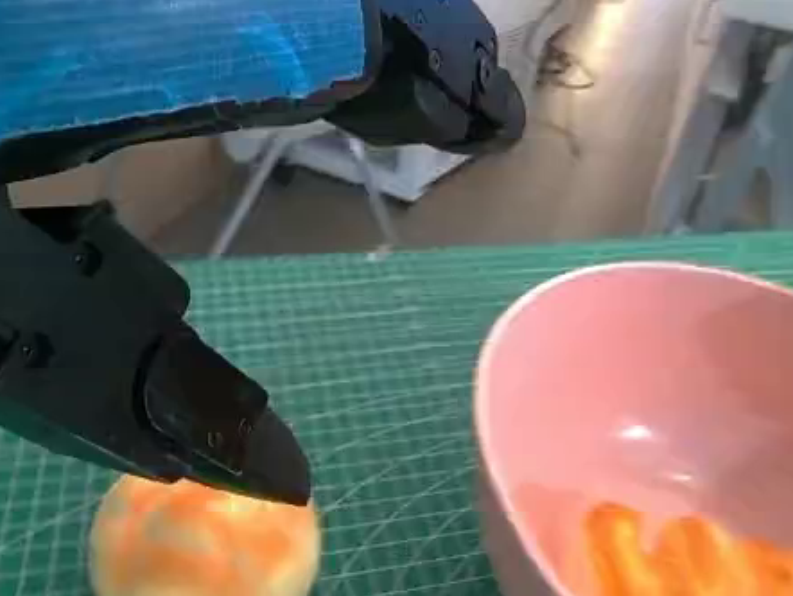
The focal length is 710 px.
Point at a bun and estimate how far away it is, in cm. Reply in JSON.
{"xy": [205, 555], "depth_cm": 21.2}
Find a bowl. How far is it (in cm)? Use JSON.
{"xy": [688, 394], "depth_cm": 30.4}
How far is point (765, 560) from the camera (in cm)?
22.3
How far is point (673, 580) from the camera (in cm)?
21.5
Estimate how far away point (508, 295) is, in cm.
42.7
